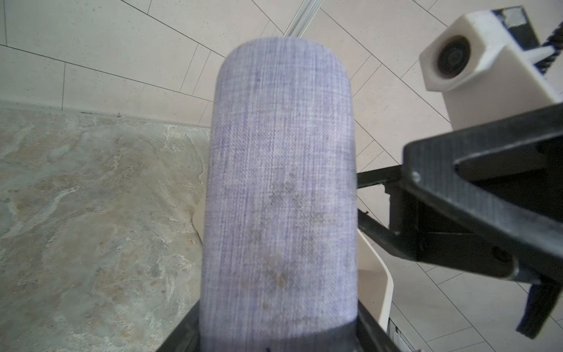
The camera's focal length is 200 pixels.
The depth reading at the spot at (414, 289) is 53.0 cm.
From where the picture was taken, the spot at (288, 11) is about 54.0 cm away.
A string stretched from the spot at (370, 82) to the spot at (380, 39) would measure 9.4 cm.
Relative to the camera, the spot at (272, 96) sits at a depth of 6.8 cm.
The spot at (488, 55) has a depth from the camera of 11.5 cm.
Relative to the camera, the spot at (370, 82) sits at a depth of 52.0 cm.
